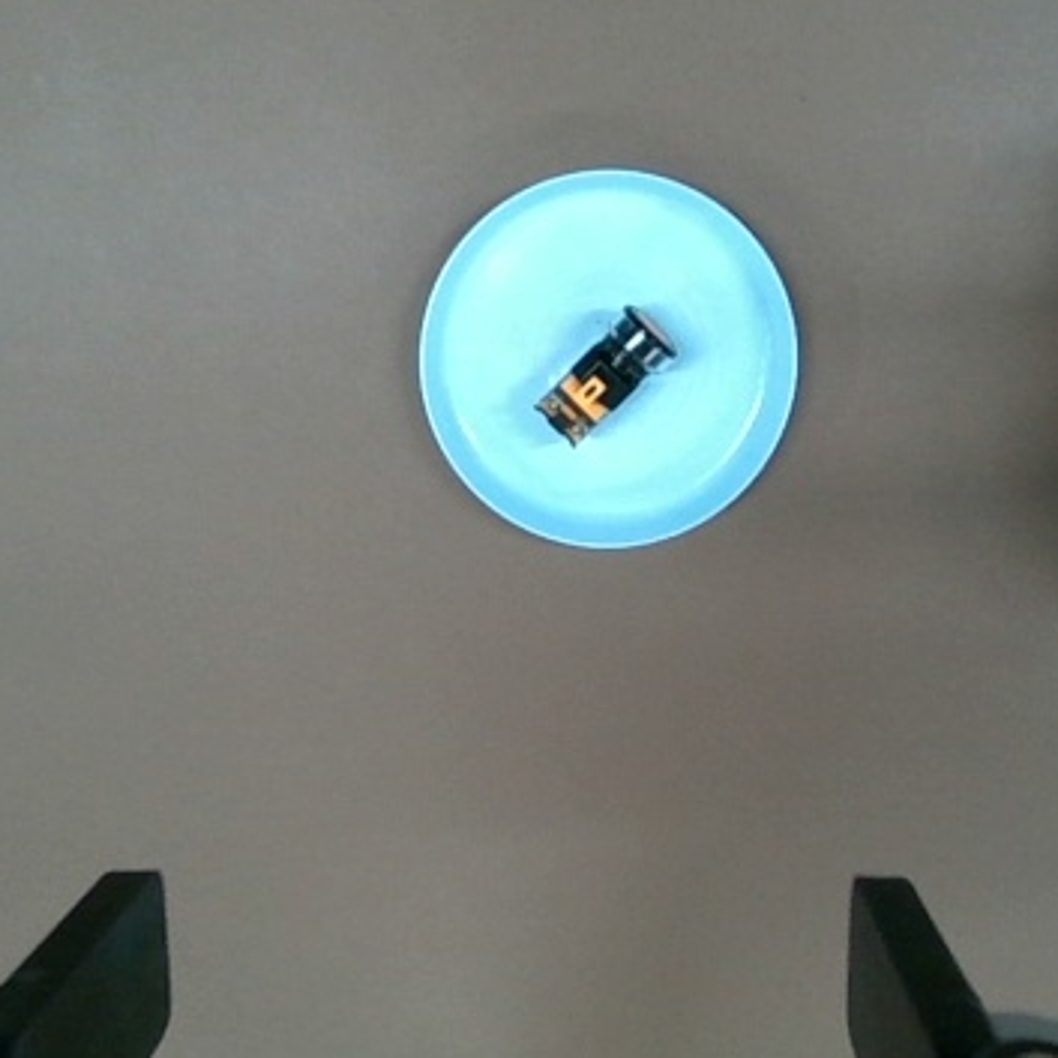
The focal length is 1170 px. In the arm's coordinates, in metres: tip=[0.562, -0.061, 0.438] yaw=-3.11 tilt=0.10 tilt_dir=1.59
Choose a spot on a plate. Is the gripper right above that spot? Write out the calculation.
Plate: at (511, 457)
Spot straight below the gripper: (562, 462)
Error right in the image ~ -0.027 m
Error up in the image ~ 0.003 m
Image right, in the arm's axes = (cos(yaw), sin(yaw)) = (cos(-3.11), sin(-3.11)) = (-1.000, -0.032)
Image up, in the arm's axes = (-sin(yaw), cos(yaw)) = (0.032, -1.000)
Move = error right * image right + error up * image up = -0.027 * (-1.000, -0.032) + 0.003 * (0.032, -1.000) = (0.027, -0.002) m
Goal = tip + move = (0.562, -0.061) + (0.027, -0.002) = (0.589, -0.063) m
Length of the move = sqrt(0.027**2 + (-0.002)**2) = 0.027 m
Lined up (within 0.02 m)? 0.027 >= 0.02, so no
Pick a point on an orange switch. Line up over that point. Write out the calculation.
Orange switch: at (609, 373)
Spot straight below the gripper: (562, 462)
Error right in the image ~ 0.024 m
Error up in the image ~ 0.048 m
Image right, in the arm's axes = (cos(yaw), sin(yaw)) = (cos(-3.11), sin(-3.11)) = (-1.000, -0.032)
Image up, in the arm's axes = (-sin(yaw), cos(yaw)) = (0.032, -1.000)
Move = error right * image right + error up * image up = 0.024 * (-1.000, -0.032) + 0.048 * (0.032, -1.000) = (-0.022, -0.049) m
Goal = tip + move = (0.562, -0.061) + (-0.022, -0.049) = (0.540, -0.110) m
Length of the move = sqrt((-0.022)**2 + (-0.049)**2) = 0.054 m
Lined up before moving (within 0.02 m)? 0.054 >= 0.02, so no
